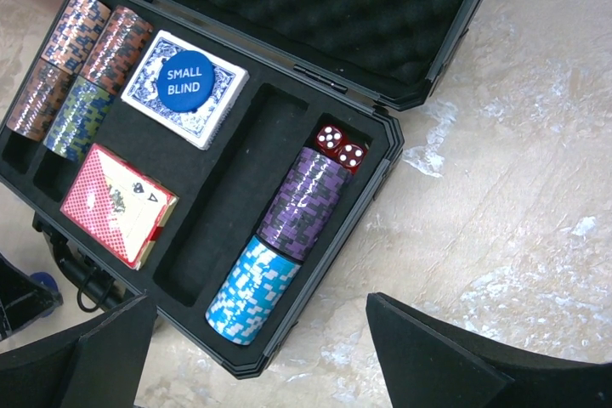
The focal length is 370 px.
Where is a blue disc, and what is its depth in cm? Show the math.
Location: (186, 78)
Edges: (185, 51), (185, 111)
Apparent size = 111 - 51 = 60 px
True size ~ 4.8 cm
Distance = focal length * true size / apparent size = 370 * 4.8 / 60 = 29.6 cm
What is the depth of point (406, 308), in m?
0.116
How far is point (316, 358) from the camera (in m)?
0.295
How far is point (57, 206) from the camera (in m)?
0.323
